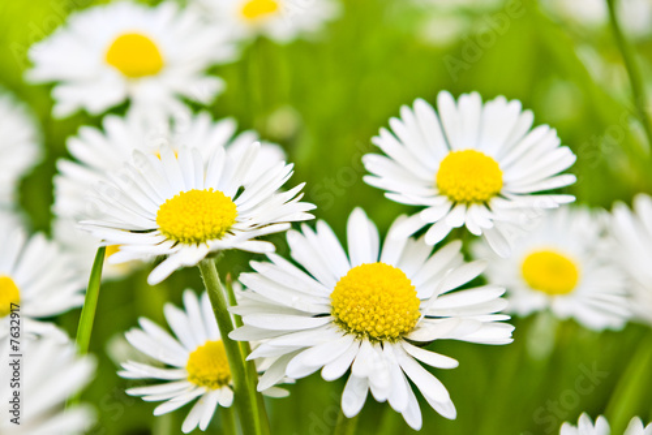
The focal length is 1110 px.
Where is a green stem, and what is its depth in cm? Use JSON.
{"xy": [90, 304], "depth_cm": 9.2}
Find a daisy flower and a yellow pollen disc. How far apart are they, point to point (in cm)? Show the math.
Daisy flower: at (367, 313), depth: about 9.8 cm
Yellow pollen disc: at (376, 302), depth: about 9.8 cm
Offset across the image: about 0.1 cm
Depth offset = 9.8 - 9.8 = 0.0 cm
Distance = sqrt(offset across the image^2 + depth offset^2) = sqrt(0.1^2 + 0.0^2) = 0.1 cm
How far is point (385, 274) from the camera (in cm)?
10.0
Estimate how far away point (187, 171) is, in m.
0.11
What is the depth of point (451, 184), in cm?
11.3
